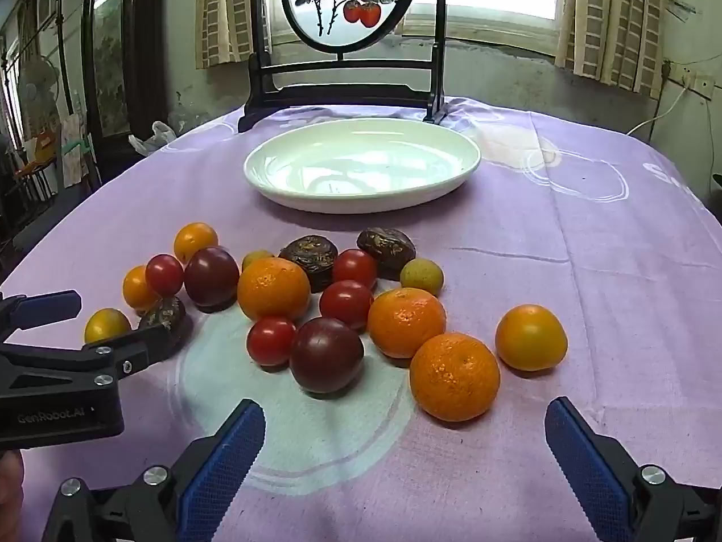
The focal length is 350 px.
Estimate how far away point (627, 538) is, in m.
0.051
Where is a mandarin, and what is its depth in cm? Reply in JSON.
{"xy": [454, 377], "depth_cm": 15.3}
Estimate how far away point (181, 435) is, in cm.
15.2
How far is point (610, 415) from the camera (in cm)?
16.5
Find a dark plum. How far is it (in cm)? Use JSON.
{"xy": [326, 355], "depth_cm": 16.2}
